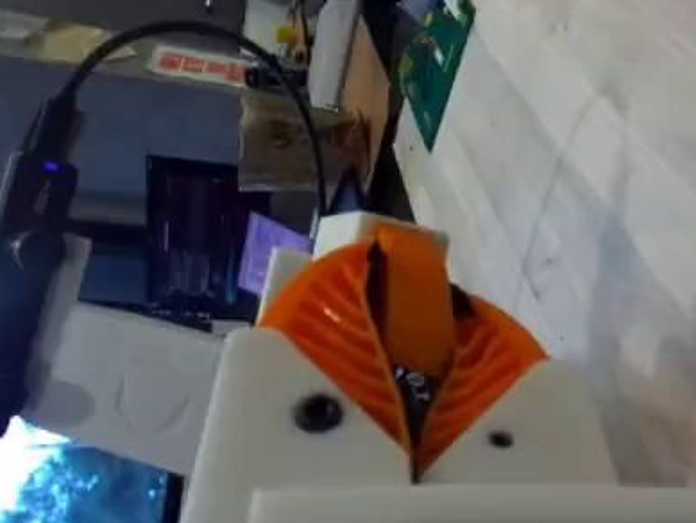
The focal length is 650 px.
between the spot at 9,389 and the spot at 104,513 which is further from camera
the spot at 104,513
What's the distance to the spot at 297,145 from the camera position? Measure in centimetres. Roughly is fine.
about 145 cm
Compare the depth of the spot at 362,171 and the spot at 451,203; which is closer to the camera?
the spot at 451,203
